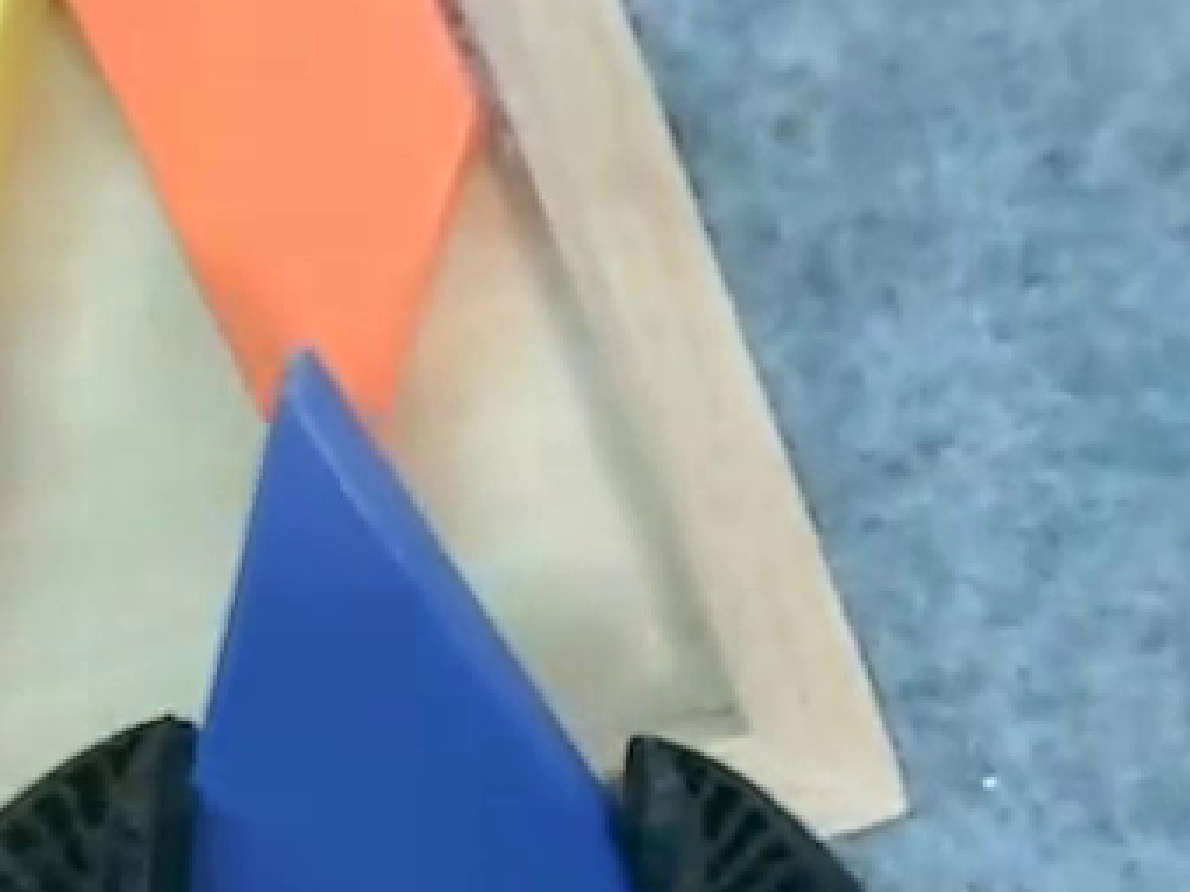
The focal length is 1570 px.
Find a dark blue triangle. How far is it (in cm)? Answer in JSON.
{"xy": [404, 827], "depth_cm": 11.4}
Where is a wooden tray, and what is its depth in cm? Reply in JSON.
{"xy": [589, 442], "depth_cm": 12.2}
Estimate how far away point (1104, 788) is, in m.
0.122
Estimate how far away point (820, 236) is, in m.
0.117
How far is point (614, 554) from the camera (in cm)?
12.4
